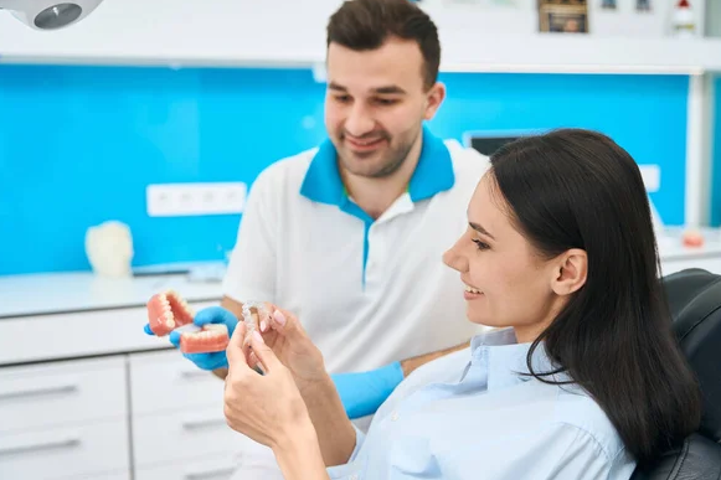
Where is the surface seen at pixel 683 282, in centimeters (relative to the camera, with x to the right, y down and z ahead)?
(53, 7, 123)

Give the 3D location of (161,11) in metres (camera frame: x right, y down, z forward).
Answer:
(-0.66, -0.76, 2.46)

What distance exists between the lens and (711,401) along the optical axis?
1.07 meters

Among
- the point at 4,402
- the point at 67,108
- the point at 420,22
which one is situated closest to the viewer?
the point at 420,22

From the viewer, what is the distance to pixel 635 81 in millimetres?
3615

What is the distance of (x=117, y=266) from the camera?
272 centimetres

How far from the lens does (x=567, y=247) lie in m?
1.08

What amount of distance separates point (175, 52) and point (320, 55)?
51 centimetres

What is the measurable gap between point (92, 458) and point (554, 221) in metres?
1.81

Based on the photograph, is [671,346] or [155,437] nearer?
[671,346]

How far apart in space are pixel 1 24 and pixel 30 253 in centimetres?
90

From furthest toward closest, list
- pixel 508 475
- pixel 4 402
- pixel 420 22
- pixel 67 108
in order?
pixel 67 108, pixel 4 402, pixel 420 22, pixel 508 475

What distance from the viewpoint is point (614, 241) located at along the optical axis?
41.5 inches

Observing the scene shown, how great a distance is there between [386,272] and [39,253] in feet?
5.51

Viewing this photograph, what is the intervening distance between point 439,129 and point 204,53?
1194mm

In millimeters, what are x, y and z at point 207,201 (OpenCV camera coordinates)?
(-618, -156, 2989)

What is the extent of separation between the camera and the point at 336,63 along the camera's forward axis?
162 centimetres

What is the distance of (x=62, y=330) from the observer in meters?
2.24

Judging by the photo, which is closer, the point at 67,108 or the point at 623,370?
the point at 623,370

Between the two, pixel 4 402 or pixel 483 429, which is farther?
pixel 4 402

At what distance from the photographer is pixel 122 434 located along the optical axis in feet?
7.63

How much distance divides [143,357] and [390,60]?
4.24 feet

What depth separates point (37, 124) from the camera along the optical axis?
2766 mm
